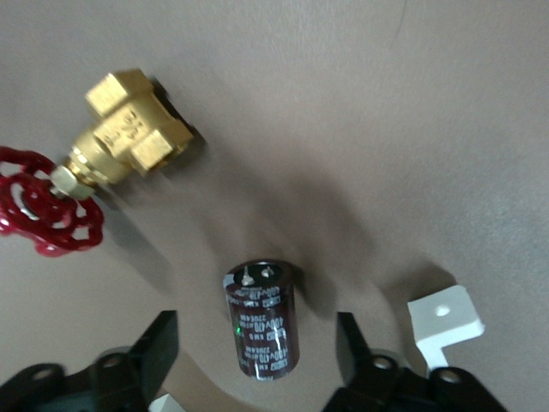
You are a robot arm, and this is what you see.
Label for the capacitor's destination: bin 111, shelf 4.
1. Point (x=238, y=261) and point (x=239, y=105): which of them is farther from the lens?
point (x=238, y=261)
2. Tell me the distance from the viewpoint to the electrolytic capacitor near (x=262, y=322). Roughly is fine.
137 mm
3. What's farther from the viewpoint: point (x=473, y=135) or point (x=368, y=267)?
point (x=368, y=267)
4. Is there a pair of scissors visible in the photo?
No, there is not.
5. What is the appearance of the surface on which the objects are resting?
The objects are resting on a plain, greyish surface.
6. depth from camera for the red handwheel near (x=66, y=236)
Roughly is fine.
131 mm
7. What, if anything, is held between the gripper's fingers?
The gripper is not holding anything.
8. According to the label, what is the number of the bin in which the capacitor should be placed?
Bin 111
